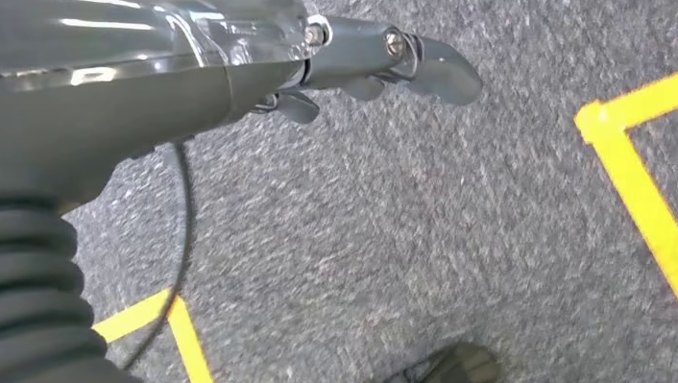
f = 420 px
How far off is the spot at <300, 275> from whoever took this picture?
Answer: 76.0 centimeters
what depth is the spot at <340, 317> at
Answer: 73.5 centimeters
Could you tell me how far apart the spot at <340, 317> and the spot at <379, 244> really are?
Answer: 14.9 centimeters
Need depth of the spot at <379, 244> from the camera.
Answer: 73.0 centimeters
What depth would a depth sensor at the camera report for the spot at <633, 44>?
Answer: 65.0 centimeters
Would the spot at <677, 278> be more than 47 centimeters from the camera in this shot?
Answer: yes
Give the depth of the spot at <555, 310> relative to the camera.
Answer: 64.9 centimeters
